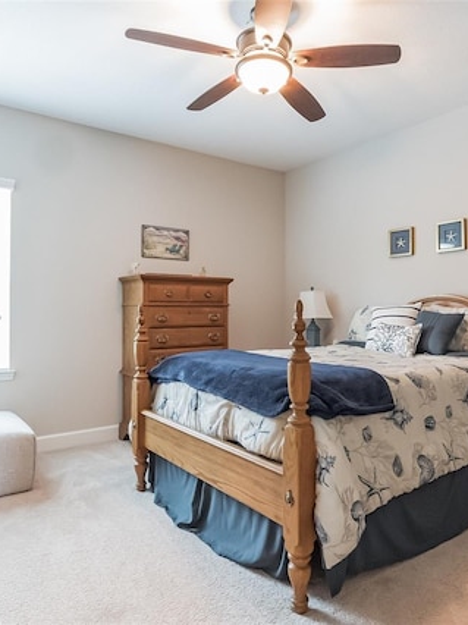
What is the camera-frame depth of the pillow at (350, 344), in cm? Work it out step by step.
Edges: (337, 342), (364, 345)
Actual size across the view: about 22.0 cm
Size in pixels = sqrt((364 - 337)^2 + (345 - 342)^2) = 27 px
Focal length: about 460 px
Depth = focal length * actual size / size in pixels = 460 * 22.0 / 27 = 374.8 cm
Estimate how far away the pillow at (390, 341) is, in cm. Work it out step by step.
Edges: (367, 332), (418, 342)
Actual size across the view: about 36.5 cm
Size in pixels = sqrt((418 - 367)^2 + (342 - 332)^2) = 52 px
Depth = focal length * actual size / size in pixels = 460 * 36.5 / 52 = 322.9 cm
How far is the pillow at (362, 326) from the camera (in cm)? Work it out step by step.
Edges: (365, 306), (354, 341)
Actual size across the view: about 31.4 cm
Size in pixels = sqrt((365 - 354)^2 + (341 - 306)^2) = 37 px
Depth = focal length * actual size / size in pixels = 460 * 31.4 / 37 = 390.4 cm
